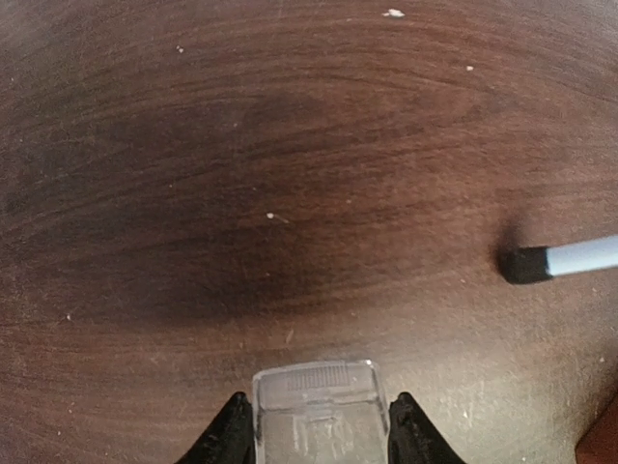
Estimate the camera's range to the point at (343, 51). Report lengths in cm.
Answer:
15.6
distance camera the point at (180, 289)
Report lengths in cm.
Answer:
14.8
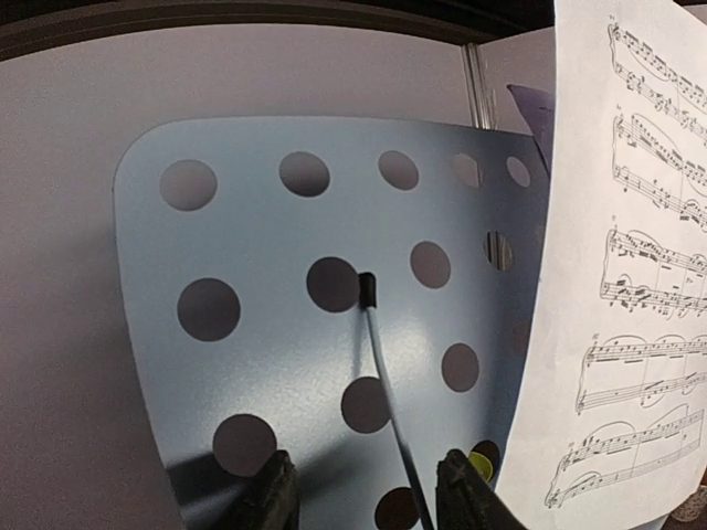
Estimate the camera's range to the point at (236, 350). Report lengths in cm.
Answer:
10.1
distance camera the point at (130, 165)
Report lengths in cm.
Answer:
10.3
